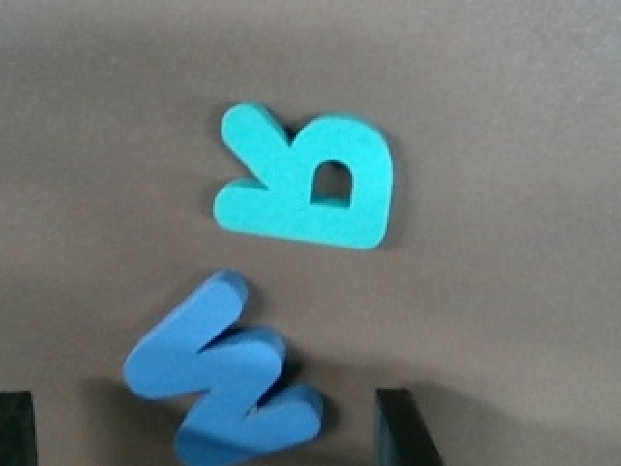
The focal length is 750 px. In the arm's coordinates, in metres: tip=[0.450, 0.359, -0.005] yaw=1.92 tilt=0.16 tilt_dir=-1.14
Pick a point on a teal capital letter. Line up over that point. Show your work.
Teal capital letter: at (310, 180)
Where the gripper would land: (204, 414)
Error right in the picture: about 0.024 m
Error up in the picture: about 0.054 m
Picture right, in the arm's axes = (cos(yaw), sin(yaw)) = (cos(1.92), sin(1.92)) = (-0.342, 0.940)
Picture up, in the arm's axes = (-sin(yaw), cos(yaw)) = (-0.940, -0.342)
Move = error right * picture right + error up * picture up = 0.024 * (-0.342, 0.940) + 0.054 * (-0.940, -0.342) = (-0.059, 0.004) m
New position = tip + move = (0.450, 0.359) + (-0.059, 0.004) = (0.391, 0.363) m
Distance to move = sqrt((-0.059)^2 + 0.004^2) = 0.059 m
Already lined up (within 0.02 m)? 0.059 >= 0.02, so no
